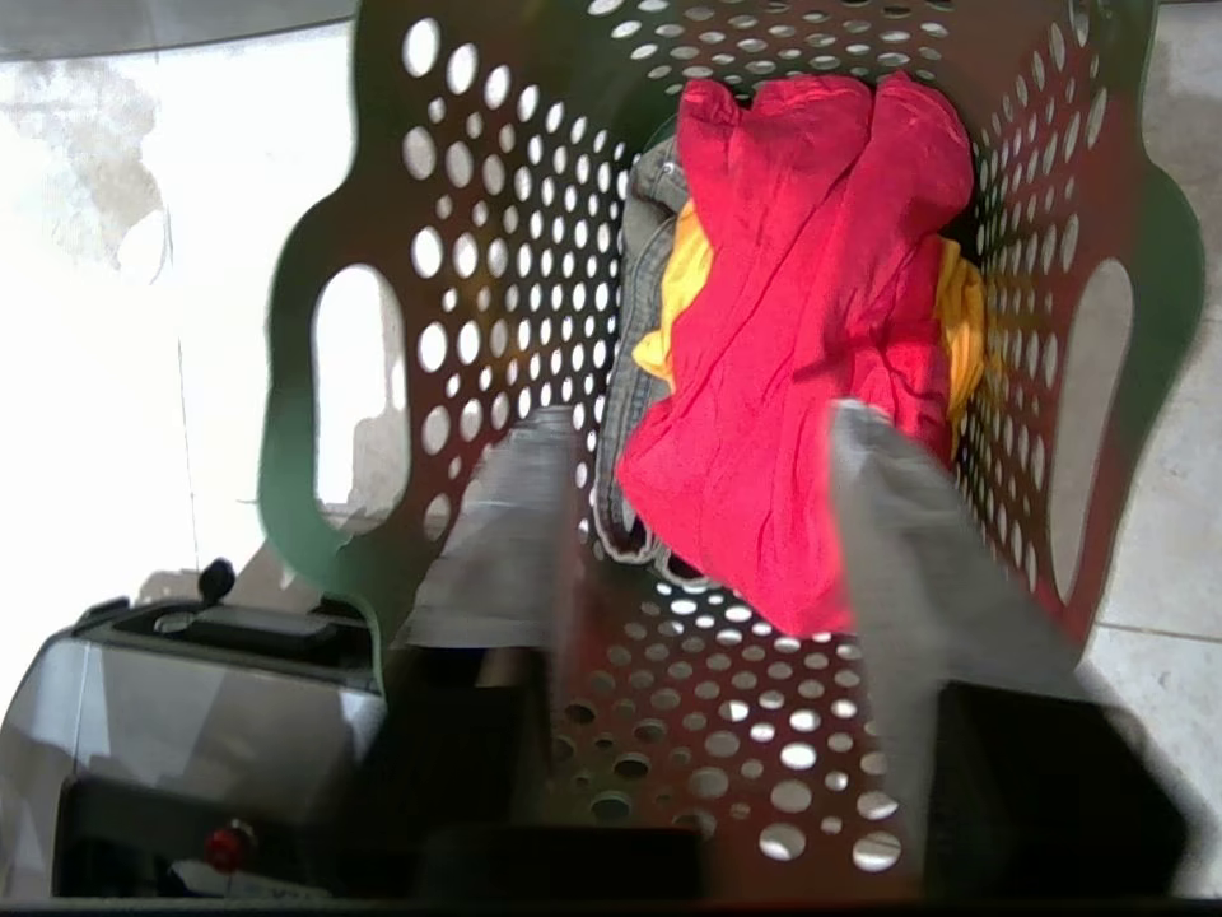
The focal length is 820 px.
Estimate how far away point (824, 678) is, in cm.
47.0
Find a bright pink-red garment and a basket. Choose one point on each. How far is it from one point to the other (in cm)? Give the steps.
Bright pink-red garment: pixel (826, 170), depth ≈ 42.7 cm
Basket: pixel (514, 91), depth ≈ 39.6 cm
Difference across the image ≈ 16.1 cm
Depth difference = 42.7 − 39.6 = 3.1 cm
Straight-line distance = √(difference across the image² + depth difference²) = √(16.1² + 3.1²) = 16.4 cm
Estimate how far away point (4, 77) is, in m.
0.71
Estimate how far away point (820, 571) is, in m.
0.42
